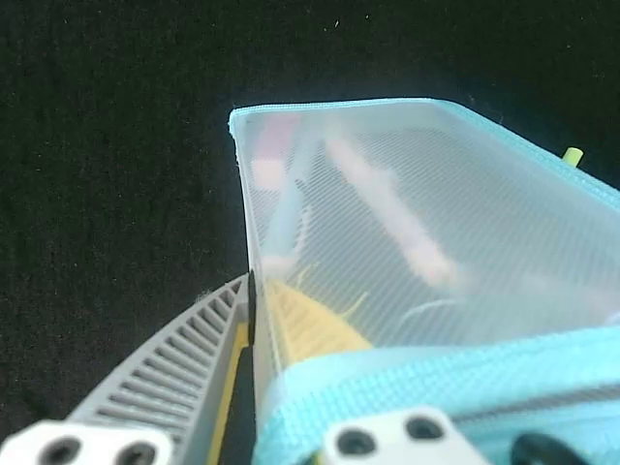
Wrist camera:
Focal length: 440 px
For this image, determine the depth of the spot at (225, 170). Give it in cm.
I'd estimate 23.5 centimetres.
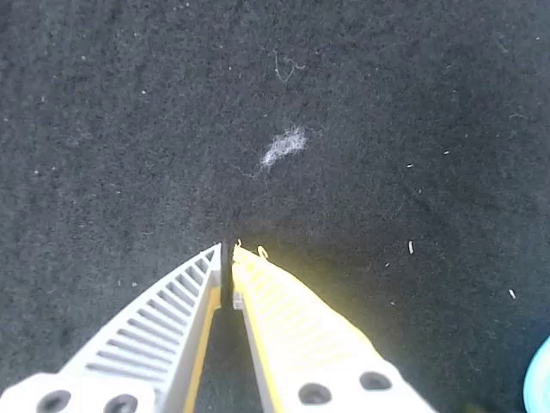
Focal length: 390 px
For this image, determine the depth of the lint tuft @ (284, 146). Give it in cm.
I'd estimate 13.8 centimetres.
